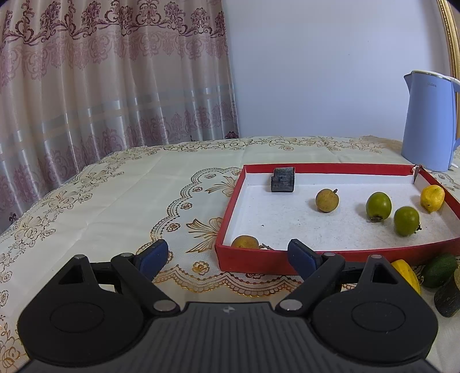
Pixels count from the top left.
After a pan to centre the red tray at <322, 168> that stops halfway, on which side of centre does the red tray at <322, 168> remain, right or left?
right
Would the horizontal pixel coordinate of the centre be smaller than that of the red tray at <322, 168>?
yes
